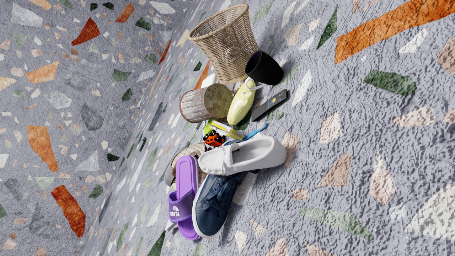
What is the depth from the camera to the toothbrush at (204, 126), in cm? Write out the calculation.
Edge pixels: (204, 120), (203, 137)
Physical span across the line of sight ≈ 6.9 cm
Span in pixels = √((204 − 203)² + (137 − 120)²) = 17 px
Focal length ≈ 330 px
Distance = focal length × physical span ÷ span in pixels = 330 × 6.9 ÷ 17 = 133.9 cm
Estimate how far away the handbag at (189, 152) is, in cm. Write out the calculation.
Edge pixels: (172, 175), (210, 147)
Physical span across the line of sight ≈ 16.8 cm
Span in pixels = √((210 − 172)² + (175 − 147)²) = 47 px
Distance = focal length × physical span ÷ span in pixels = 330 × 16.8 ÷ 47 = 118.0 cm
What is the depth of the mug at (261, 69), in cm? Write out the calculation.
Edge pixels: (249, 59), (280, 80)
Physical span across the line of sight ≈ 11.8 cm
Span in pixels = √((280 − 249)² + (80 − 59)²) = 37 px
Distance = focal length × physical span ÷ span in pixels = 330 × 11.8 ÷ 37 = 105.2 cm
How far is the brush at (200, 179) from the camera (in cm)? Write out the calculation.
Edge pixels: (173, 187), (207, 173)
Physical span across the line of sight ≈ 13.2 cm
Span in pixels = √((207 − 173)² + (187 − 173)²) = 37 px
Distance = focal length × physical span ÷ span in pixels = 330 × 13.2 ÷ 37 = 117.7 cm
